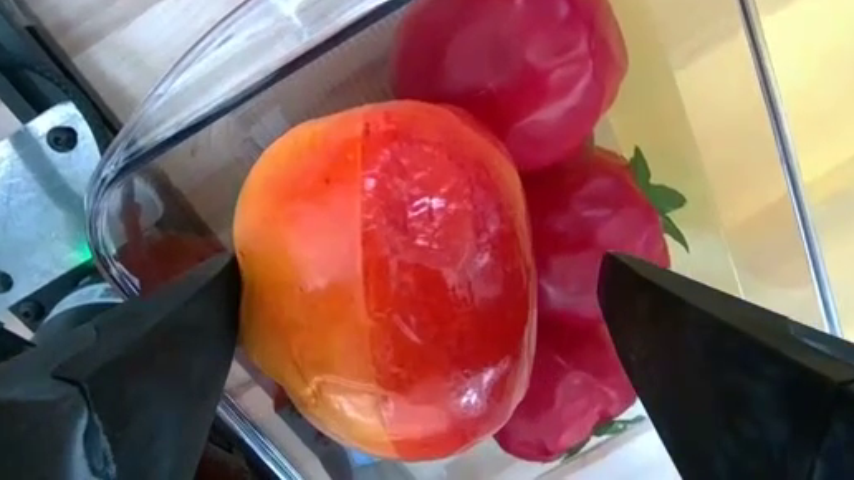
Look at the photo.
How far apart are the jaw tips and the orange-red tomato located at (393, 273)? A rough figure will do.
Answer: 2 cm
